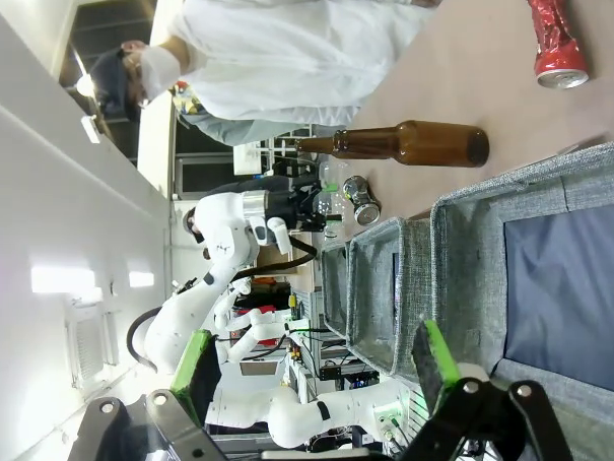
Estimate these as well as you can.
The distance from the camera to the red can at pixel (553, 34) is 9.2 inches.
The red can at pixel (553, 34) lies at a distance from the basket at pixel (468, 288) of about 11.8 inches.
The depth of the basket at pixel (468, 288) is 16.2 inches.
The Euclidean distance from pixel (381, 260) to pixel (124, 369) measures 133.8 inches.
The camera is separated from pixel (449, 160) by 16.4 inches.
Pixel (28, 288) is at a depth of 72.6 inches.
